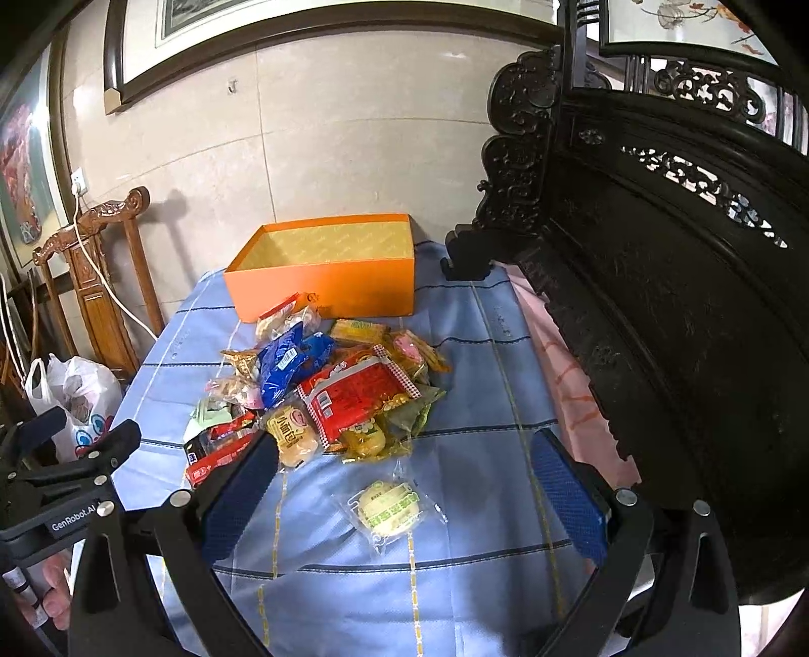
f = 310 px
Operator: Say which is nearer to the lens: the blue cloth at <481, 575> or the orange box at <352, 263>.
(A) the orange box
(B) the blue cloth
Robot: B
Operator: In the actual world, the blue cloth at <481, 575> is how far from the orange box at <352, 263>?
(A) 438 millimetres
(B) 761 millimetres
(C) 252 millimetres
Robot: A
Operator: In the real world, how long is the red-edged pack at <366, 384>?
(A) 235 millimetres
(B) 334 millimetres
(C) 116 millimetres
(D) 166 millimetres
Robot: C
Operator: The red-edged pack at <366, 384> — depth?
(A) 343 millimetres
(B) 33 millimetres
(C) 156 millimetres
(D) 71 millimetres
Robot: A
